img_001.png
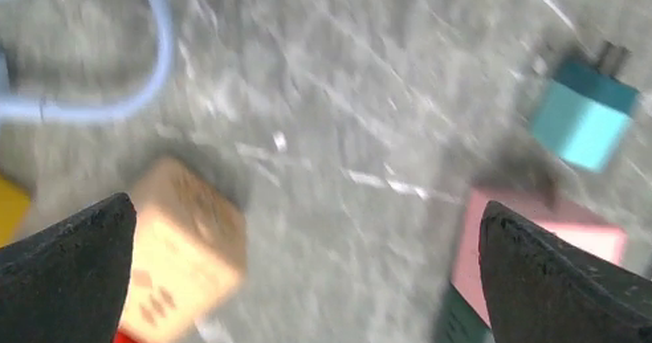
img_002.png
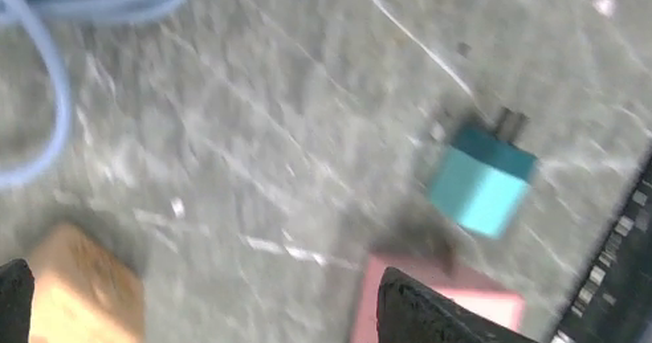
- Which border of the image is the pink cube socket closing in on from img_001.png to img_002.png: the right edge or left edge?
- left edge
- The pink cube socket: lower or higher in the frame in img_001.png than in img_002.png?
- higher
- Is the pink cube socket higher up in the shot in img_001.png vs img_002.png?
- yes
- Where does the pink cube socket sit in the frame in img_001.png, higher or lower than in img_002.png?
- higher
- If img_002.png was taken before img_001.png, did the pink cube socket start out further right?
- no
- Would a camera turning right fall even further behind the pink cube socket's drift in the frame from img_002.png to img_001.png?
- no
